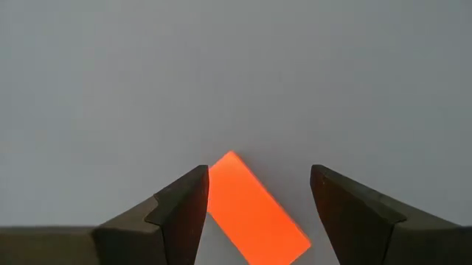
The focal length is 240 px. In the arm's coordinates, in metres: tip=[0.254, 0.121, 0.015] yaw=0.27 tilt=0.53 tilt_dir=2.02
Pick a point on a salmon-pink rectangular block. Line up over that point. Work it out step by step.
Salmon-pink rectangular block: pixel (256, 224)
Going straight down, the gripper lands at: (260, 176)
Gap right in the image ≈ -0.002 m
Gap up in the image ≈ -0.023 m
Image right, in the arm's axes = (cos(yaw), sin(yaw)) = (cos(0.27), sin(0.27)) = (0.964, 0.267)
Image up, in the arm's axes = (-sin(yaw), cos(yaw)) = (-0.267, 0.964)
Move = gap right * image right + gap up * image up = -0.002 * (0.964, 0.267) + (-0.023) * (-0.267, 0.964) = (0.004, -0.023) m
Goal = tip + move = (0.254, 0.121) + (0.004, -0.023) = (0.258, 0.098) m
Distance to move = sqrt(0.004^2 + (-0.023)^2) = 0.023 m
Lined up before the move (within 0.02 m)? 0.023 >= 0.02, so no
